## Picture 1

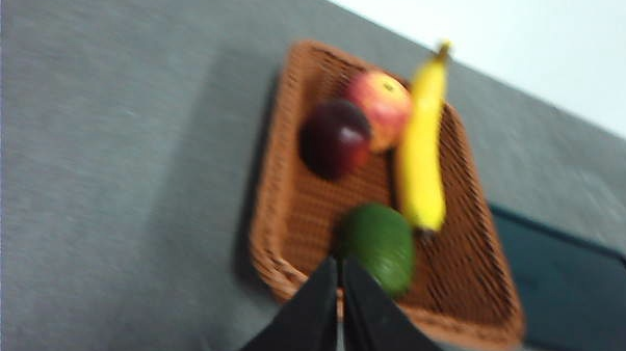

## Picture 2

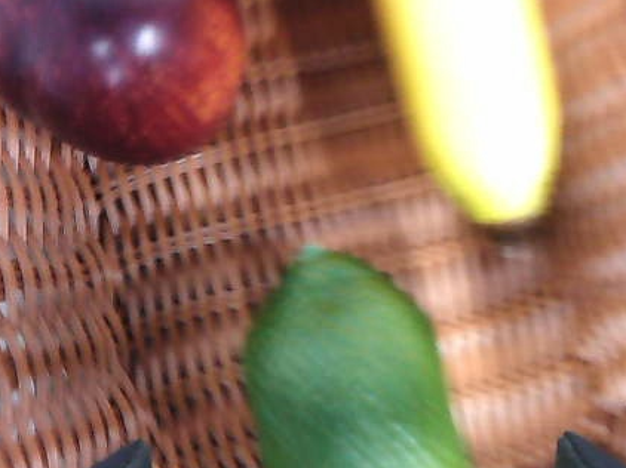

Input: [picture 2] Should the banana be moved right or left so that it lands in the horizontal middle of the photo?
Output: left
